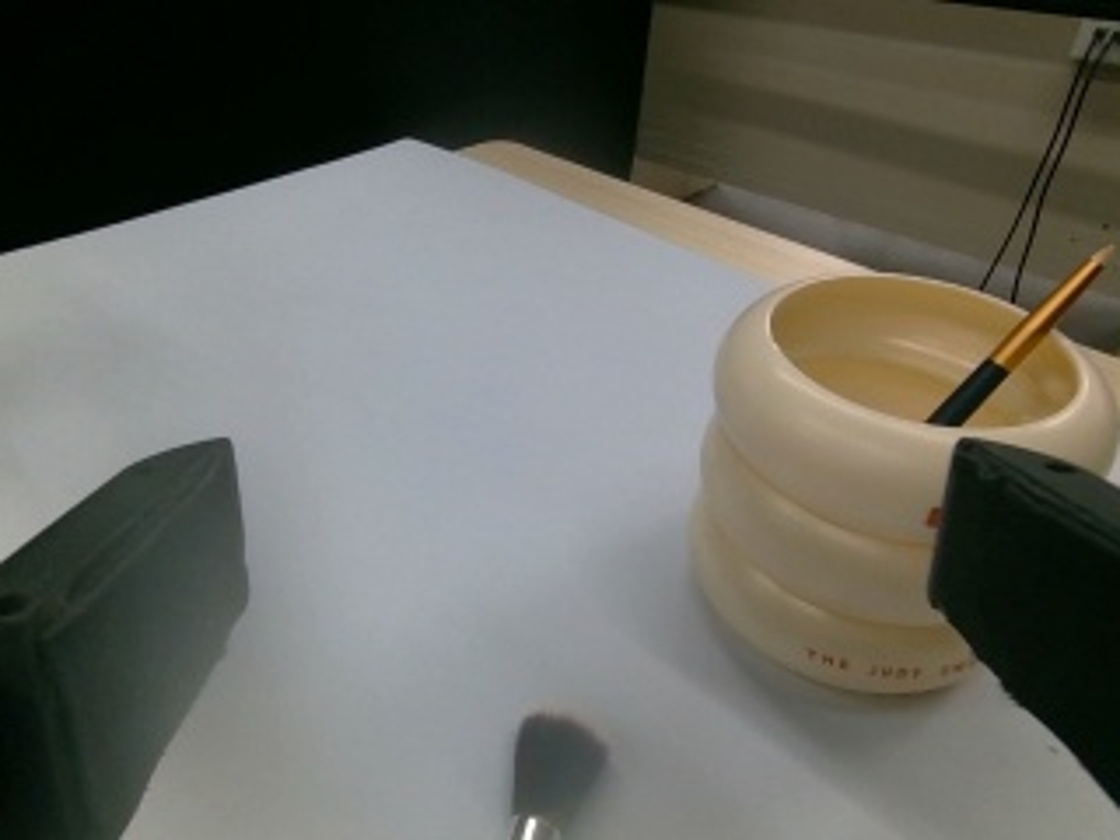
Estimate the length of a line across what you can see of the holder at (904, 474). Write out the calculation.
Physical size ≈ 12.7 cm
Opposite edges: (888, 695), (921, 279)
Size in pixels = √((921 - 888)² + (695 - 279)²) = 417 px
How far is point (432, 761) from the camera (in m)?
0.220
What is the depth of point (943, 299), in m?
0.234
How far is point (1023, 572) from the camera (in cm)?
7.9
